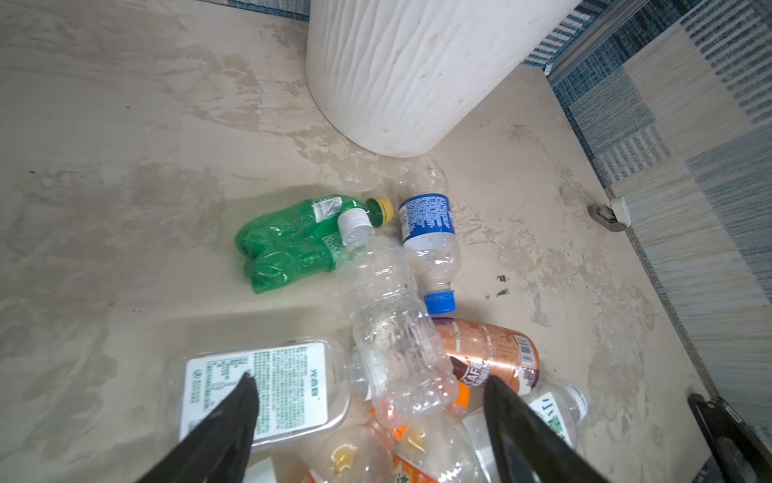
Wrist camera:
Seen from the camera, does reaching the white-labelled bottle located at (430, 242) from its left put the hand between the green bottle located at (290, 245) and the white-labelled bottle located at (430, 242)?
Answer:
yes
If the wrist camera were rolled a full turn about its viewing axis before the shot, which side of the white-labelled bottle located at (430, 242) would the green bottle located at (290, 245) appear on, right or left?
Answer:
left
